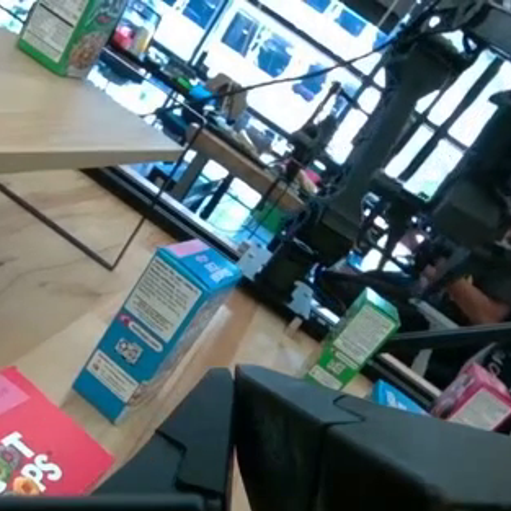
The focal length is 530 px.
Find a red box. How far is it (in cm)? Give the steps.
Position in the image: (475, 402)
Opposite edges: (450, 383), (498, 425)
Size in pixels = sqrt((498 - 450)**2 + (425 - 383)**2) = 64 px
Physical size ~ 6.6 cm
Depth = focal length * physical size / size in pixels = 530 * 6.6 / 64 = 54.7 cm
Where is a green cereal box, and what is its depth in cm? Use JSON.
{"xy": [69, 26], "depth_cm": 42.2}
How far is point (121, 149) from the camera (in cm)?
35.5
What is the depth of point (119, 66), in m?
3.409
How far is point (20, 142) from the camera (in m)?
0.250
